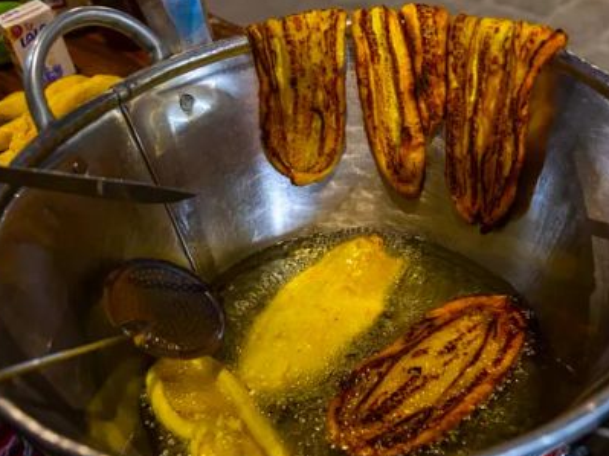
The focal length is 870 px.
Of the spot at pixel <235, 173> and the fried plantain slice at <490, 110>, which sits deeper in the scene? The spot at pixel <235, 173>.
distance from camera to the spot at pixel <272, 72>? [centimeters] 72.1 cm.
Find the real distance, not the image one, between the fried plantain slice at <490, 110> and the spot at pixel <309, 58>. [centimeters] 15.5 cm.
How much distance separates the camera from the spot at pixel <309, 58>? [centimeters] 71.8 cm.
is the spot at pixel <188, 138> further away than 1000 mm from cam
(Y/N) N.
